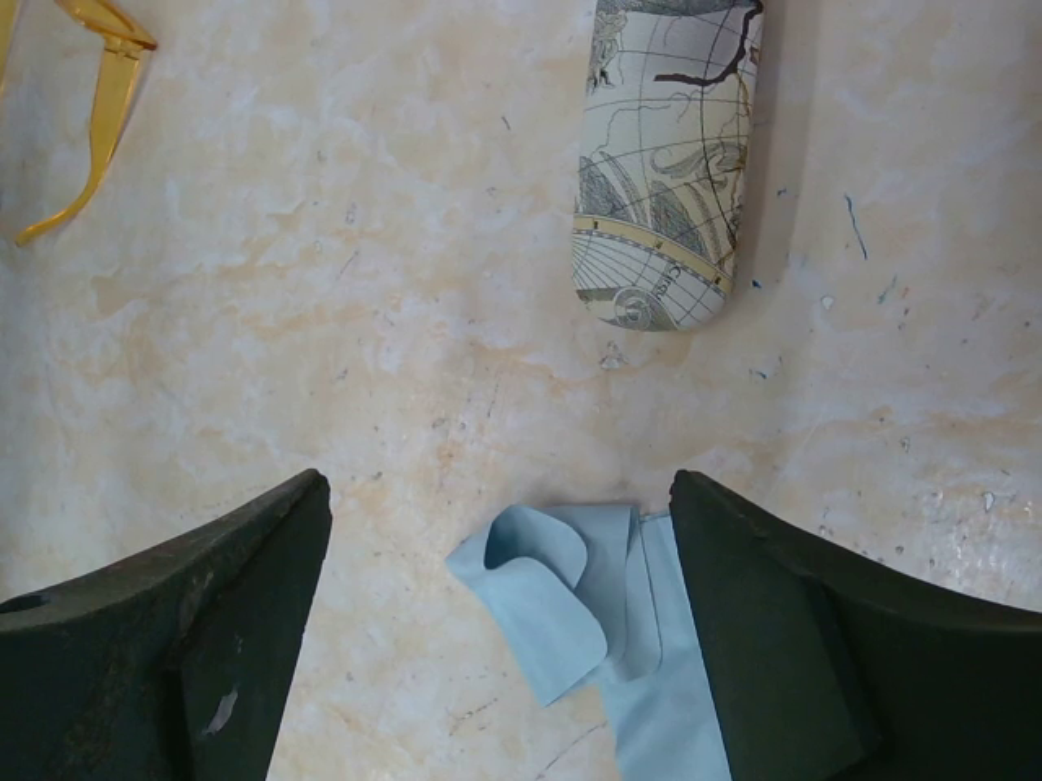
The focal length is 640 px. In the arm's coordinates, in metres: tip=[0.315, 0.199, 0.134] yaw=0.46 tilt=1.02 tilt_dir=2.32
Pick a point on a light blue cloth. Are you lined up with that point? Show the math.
Light blue cloth: pixel (580, 584)
Going straight down, the gripper lands at: (631, 468)
Error right in the picture ≈ -0.018 m
Error up in the picture ≈ -0.047 m
Picture right, in the arm's axes = (cos(yaw), sin(yaw)) = (cos(0.46), sin(0.46)) = (0.896, 0.444)
Picture up, in the arm's axes = (-sin(yaw), cos(yaw)) = (-0.444, 0.896)
Move = error right × picture right + error up × picture up = -0.018 × (0.896, 0.444) + (-0.047) × (-0.444, 0.896) = (0.005, -0.050) m
Goal = tip + move = (0.315, 0.199) + (0.005, -0.050) = (0.320, 0.149) m
Distance to move = √(0.005² + (-0.050)²) = 0.050 m
Lined up (within 0.02 m)? 0.050 ≥ 0.02, so no
